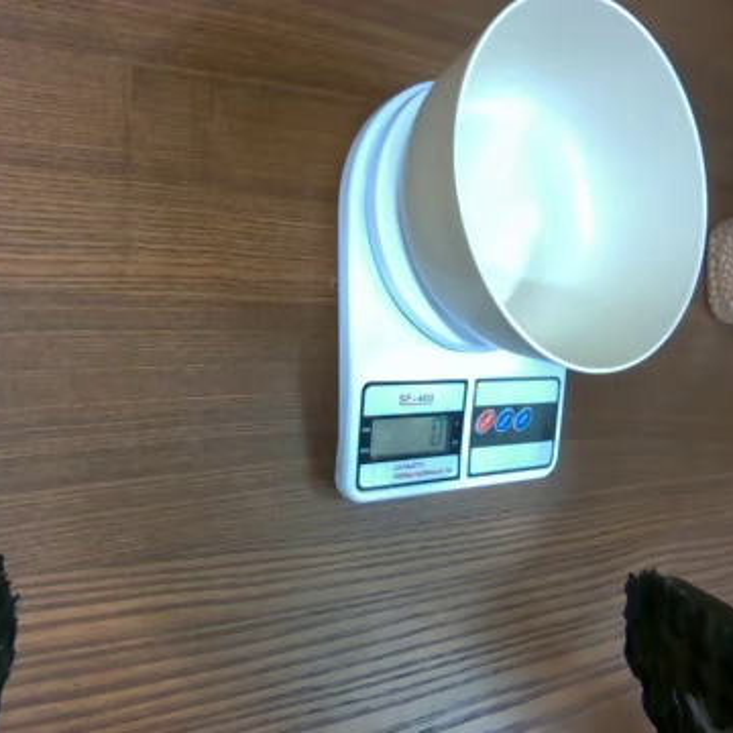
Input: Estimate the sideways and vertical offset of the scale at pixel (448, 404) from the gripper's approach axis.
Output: Move 6.0 cm to the right and 9.9 cm down.
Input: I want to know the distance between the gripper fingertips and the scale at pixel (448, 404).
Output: Around 26.3 cm to the scale.
